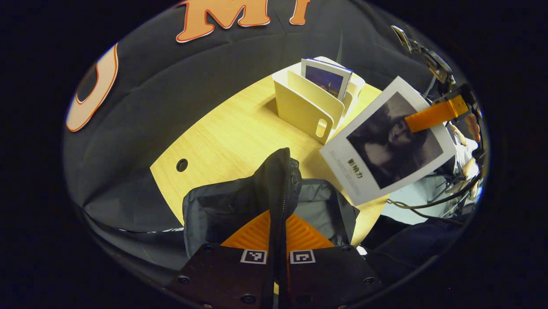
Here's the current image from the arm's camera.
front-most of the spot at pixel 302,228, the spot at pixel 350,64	The spot at pixel 302,228
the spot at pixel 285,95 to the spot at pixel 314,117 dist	0.126 m
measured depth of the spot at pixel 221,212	0.330 m
